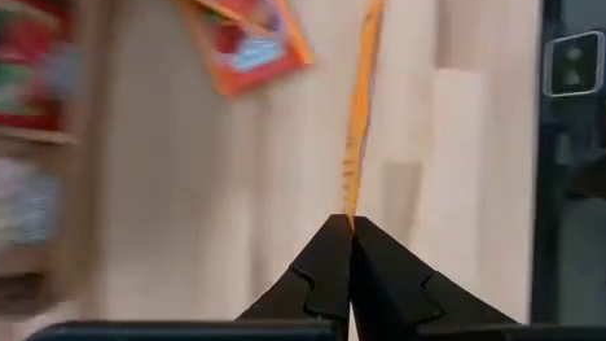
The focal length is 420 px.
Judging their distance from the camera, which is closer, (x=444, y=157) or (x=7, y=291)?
(x=7, y=291)

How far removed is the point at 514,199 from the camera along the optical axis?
0.33 metres

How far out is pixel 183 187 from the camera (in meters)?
0.27

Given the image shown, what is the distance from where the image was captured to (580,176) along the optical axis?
0.32 metres

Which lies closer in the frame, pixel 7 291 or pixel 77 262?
pixel 7 291

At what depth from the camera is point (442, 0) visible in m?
0.30

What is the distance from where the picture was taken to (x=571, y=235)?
1.112 feet

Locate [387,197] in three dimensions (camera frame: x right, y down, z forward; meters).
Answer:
(0.061, 0.019, 0.300)

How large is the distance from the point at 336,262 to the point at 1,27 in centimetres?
20.6

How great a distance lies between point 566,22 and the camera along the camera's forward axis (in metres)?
0.33

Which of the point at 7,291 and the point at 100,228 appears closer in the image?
the point at 7,291

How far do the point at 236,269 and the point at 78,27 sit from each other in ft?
0.55

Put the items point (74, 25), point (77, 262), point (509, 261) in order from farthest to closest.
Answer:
point (509, 261) > point (77, 262) > point (74, 25)

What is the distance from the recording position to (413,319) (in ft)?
0.20

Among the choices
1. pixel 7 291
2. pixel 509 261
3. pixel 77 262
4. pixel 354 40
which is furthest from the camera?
pixel 509 261

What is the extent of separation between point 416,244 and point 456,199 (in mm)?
47

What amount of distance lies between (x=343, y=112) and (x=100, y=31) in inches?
6.25

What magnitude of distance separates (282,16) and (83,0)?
0.12 meters

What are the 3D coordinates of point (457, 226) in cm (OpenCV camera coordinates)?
(11.8, 4.2, 31.6)

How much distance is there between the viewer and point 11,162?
205 millimetres

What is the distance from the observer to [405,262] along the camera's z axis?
0.08 meters

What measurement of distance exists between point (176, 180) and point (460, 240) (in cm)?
21.1

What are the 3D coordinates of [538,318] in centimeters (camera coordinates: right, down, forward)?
(19.4, 12.2, 33.8)
